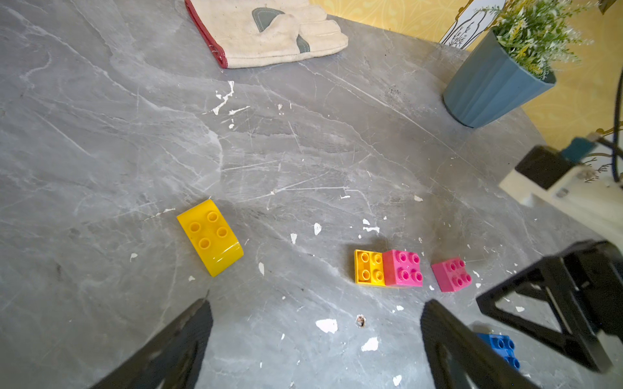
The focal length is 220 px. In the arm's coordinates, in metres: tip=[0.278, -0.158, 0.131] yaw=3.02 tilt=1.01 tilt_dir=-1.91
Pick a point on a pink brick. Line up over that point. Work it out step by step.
Pink brick: pixel (401, 262)
Where the gripper would land: (267, 313)
Offset right in the image ≈ 0.122 m
Offset up in the image ≈ 0.043 m
Image right, in the arm's axes = (cos(yaw), sin(yaw)) = (cos(3.02), sin(3.02)) = (-0.993, 0.121)
Image up, in the arm's axes = (-sin(yaw), cos(yaw)) = (-0.121, -0.993)
Move = offset right · image right + offset up · image up = 0.122 · (-0.993, 0.121) + 0.043 · (-0.121, -0.993) = (-0.126, -0.028) m
Target = tip + move = (0.278, -0.158) + (-0.126, -0.028) = (0.152, -0.186) m
Distance to move = √((-0.126)² + (-0.028)²) = 0.129 m
Lined up before the move (within 0.02 m)? 0.129 ≥ 0.02, so no
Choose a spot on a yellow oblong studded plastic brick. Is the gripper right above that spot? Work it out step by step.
Yellow oblong studded plastic brick: pixel (215, 242)
Where the gripper would land: (267, 313)
Offset right in the image ≈ -0.055 m
Offset up in the image ≈ 0.052 m
Image right, in the arm's axes = (cos(yaw), sin(yaw)) = (cos(3.02), sin(3.02)) = (-0.993, 0.121)
Image up, in the arm's axes = (-sin(yaw), cos(yaw)) = (-0.121, -0.993)
Move = offset right · image right + offset up · image up = -0.055 · (-0.993, 0.121) + 0.052 · (-0.121, -0.993) = (0.048, -0.058) m
Target = tip + move = (0.278, -0.158) + (0.048, -0.058) = (0.326, -0.216) m
Distance to move = √(0.048² + (-0.058)²) = 0.075 m
Lined up (within 0.02 m)? 0.075 ≥ 0.02, so no
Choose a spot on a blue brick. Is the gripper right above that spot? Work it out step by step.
Blue brick: pixel (500, 343)
Where the gripper would land: (267, 313)
Offset right in the image ≈ 0.237 m
Offset up in the image ≈ -0.025 m
Image right, in the arm's axes = (cos(yaw), sin(yaw)) = (cos(3.02), sin(3.02)) = (-0.993, 0.121)
Image up, in the arm's axes = (-sin(yaw), cos(yaw)) = (-0.121, -0.993)
Move = offset right · image right + offset up · image up = 0.237 · (-0.993, 0.121) + (-0.025) · (-0.121, -0.993) = (-0.232, 0.054) m
Target = tip + move = (0.278, -0.158) + (-0.232, 0.054) = (0.046, -0.104) m
Distance to move = √((-0.232)² + 0.054²) = 0.238 m
Lined up (within 0.02 m)? 0.238 ≥ 0.02, so no
